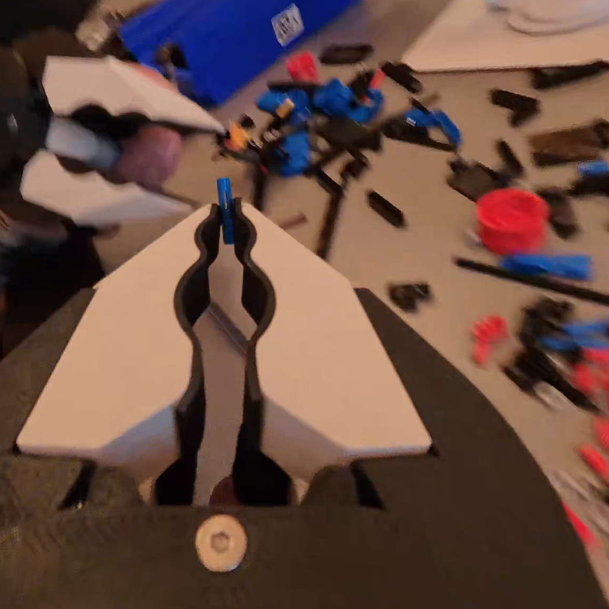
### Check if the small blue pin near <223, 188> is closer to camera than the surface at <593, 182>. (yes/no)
Yes.

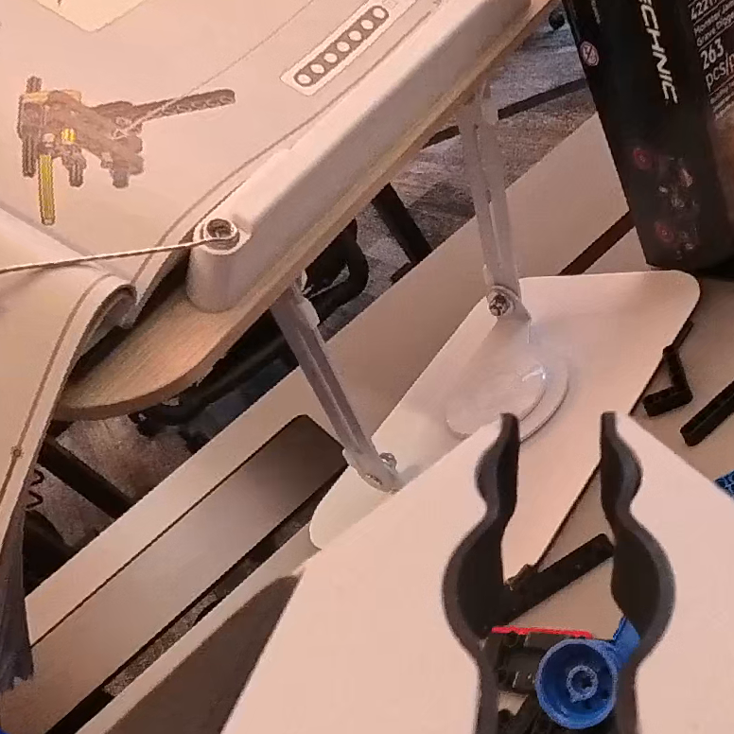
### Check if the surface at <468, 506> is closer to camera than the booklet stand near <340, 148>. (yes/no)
Yes.

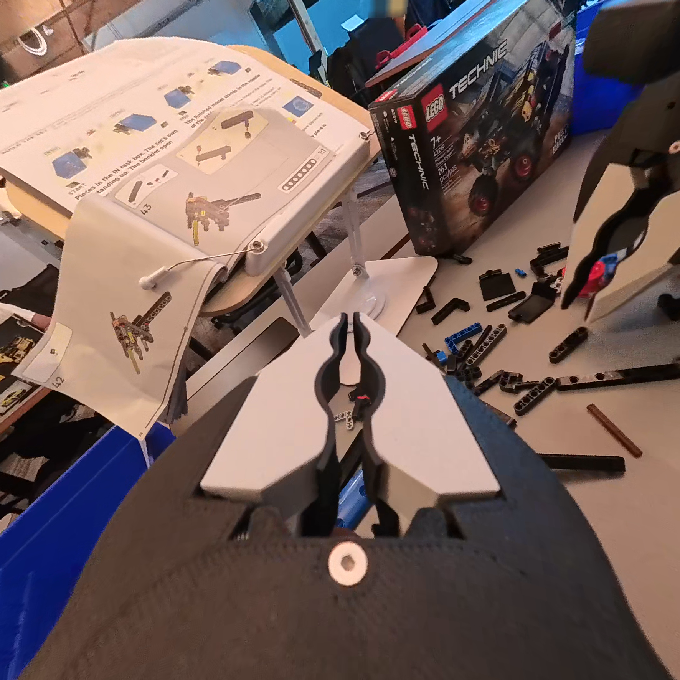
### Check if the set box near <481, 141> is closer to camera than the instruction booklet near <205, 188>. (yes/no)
No.

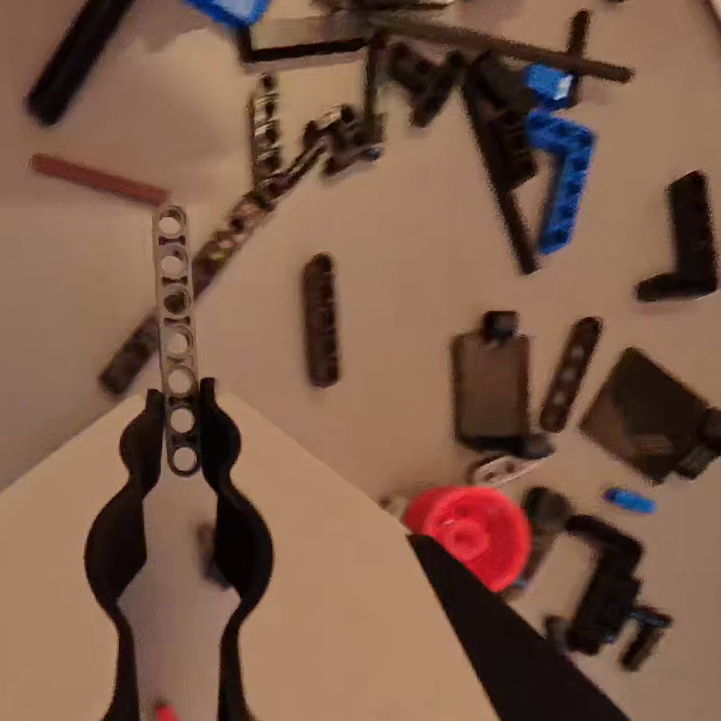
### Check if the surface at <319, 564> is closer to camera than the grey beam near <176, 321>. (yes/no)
Yes.

